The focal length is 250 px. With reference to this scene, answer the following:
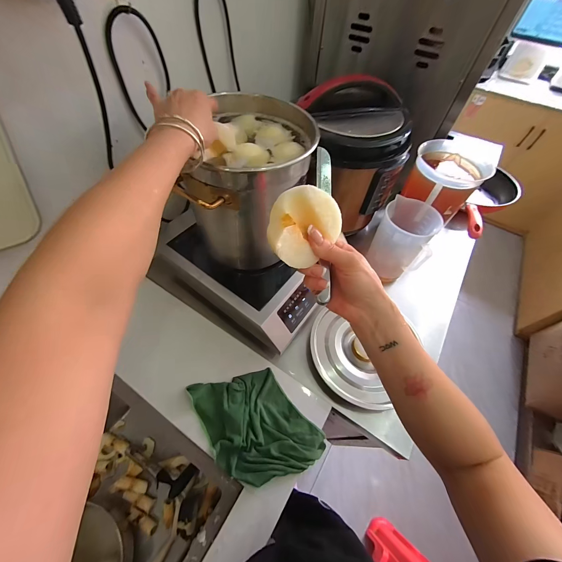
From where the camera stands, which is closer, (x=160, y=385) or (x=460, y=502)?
(x=460, y=502)

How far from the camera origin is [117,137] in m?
0.482

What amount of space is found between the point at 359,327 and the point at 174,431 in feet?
1.456

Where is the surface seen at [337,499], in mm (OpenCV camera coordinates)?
(234, 899, 1016)

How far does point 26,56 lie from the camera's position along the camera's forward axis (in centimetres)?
34.3

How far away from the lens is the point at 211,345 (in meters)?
0.609

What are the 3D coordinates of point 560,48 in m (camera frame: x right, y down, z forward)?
(1.473, -1.225, 1.301)

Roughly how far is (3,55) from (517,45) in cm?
230.7

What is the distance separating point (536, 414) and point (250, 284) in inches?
57.89

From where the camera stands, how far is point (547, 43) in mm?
1325

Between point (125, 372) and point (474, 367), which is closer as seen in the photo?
point (125, 372)

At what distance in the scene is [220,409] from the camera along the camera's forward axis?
0.494m

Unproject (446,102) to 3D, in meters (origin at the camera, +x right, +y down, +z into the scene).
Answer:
(0.450, -0.487, 0.675)

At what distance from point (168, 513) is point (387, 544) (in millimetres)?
806

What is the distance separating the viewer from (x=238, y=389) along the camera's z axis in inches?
20.47

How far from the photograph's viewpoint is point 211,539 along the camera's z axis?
403 millimetres

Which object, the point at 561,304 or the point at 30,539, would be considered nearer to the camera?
the point at 30,539

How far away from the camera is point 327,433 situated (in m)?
0.699

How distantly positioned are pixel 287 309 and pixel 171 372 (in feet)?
0.970

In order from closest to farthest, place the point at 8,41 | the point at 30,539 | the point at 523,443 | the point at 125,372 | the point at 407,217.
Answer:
1. the point at 30,539
2. the point at 8,41
3. the point at 125,372
4. the point at 407,217
5. the point at 523,443

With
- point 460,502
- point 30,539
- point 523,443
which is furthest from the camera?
point 523,443

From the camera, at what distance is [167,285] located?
0.598 meters

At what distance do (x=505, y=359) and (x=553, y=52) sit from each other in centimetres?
166.5
